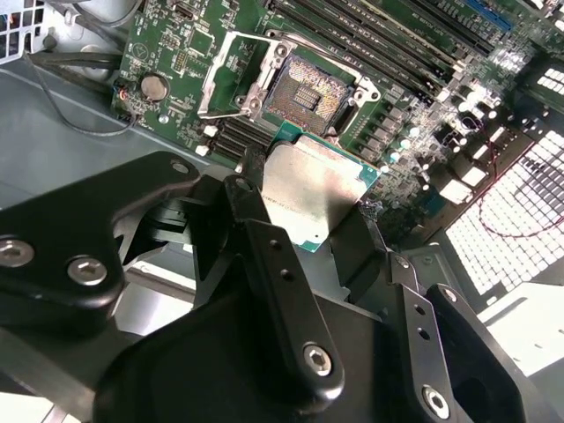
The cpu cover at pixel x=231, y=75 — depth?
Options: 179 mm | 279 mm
279 mm
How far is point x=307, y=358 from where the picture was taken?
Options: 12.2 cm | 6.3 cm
6.3 cm
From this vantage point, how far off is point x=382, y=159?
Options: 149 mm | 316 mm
316 mm
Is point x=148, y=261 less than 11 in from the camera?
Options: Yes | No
Yes
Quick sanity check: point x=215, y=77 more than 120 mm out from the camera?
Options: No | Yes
Yes
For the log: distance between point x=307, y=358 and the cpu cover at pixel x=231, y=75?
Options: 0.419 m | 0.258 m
0.258 m
